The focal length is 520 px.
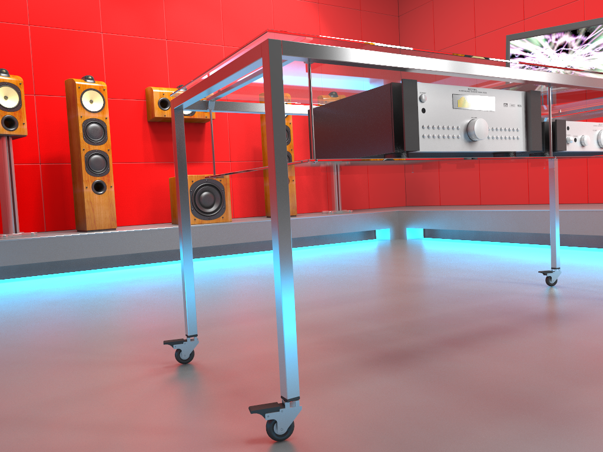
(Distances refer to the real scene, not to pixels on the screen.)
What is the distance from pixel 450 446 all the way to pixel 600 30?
1598 millimetres

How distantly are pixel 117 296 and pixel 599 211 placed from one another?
8.76 ft

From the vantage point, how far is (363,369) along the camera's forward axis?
124cm

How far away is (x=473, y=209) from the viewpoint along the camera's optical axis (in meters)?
3.81

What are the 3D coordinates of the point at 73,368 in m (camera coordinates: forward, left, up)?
(1.36, 0.59, -0.37)

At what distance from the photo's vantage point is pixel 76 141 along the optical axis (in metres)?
3.49

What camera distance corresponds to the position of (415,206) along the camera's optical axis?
546 centimetres

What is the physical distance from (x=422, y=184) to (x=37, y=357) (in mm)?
4451

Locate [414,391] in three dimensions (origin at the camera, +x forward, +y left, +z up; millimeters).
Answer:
(1083, -234, -344)

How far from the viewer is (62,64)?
3.89 m

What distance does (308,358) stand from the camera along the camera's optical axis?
4.41 feet

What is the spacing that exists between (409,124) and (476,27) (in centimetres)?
415

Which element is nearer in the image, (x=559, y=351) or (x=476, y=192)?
(x=559, y=351)

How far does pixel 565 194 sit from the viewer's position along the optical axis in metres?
4.04

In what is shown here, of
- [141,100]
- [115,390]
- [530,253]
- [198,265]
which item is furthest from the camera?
[141,100]

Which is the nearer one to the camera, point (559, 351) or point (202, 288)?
point (559, 351)

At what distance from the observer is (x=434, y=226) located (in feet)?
13.7

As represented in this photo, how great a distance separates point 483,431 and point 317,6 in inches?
188

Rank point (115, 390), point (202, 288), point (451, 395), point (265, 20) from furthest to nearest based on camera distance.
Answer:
1. point (265, 20)
2. point (202, 288)
3. point (115, 390)
4. point (451, 395)

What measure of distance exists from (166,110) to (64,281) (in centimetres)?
164

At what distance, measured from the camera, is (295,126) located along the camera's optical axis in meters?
4.90

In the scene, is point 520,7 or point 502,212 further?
point 520,7

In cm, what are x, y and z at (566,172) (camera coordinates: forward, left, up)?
(402, -204, 41)
